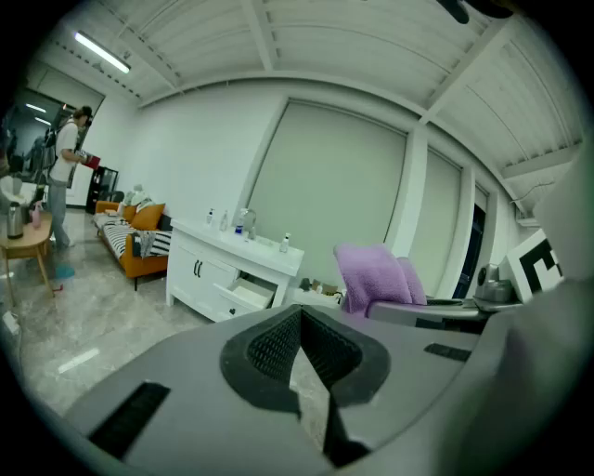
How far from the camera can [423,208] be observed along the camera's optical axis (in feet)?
4.234

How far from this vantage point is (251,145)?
4.234 ft

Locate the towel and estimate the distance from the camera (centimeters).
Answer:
(375, 274), 13.3 centimeters

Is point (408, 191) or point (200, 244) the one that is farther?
point (408, 191)

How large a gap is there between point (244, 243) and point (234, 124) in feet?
4.654

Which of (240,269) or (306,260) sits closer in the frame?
(240,269)

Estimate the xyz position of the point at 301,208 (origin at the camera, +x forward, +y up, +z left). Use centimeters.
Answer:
(144.2, 29.0, -2.4)

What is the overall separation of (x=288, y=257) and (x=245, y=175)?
0.934 meters

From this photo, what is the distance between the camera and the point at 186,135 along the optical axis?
1374 millimetres

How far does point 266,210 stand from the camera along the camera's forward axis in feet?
4.826

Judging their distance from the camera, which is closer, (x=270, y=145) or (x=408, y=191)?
(x=408, y=191)

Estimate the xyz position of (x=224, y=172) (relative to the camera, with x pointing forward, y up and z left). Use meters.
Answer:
(1.322, 0.686, 0.800)

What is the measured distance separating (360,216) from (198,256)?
1.505m

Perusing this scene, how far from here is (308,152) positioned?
55.65 inches

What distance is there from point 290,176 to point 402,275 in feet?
4.923

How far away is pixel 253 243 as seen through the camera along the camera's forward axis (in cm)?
118.2

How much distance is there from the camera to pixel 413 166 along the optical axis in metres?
1.161

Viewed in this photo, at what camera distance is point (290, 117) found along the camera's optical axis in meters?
1.418

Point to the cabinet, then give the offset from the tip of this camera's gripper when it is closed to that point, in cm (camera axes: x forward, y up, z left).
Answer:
(226, 269), offset (73.4, -16.0, 47.7)
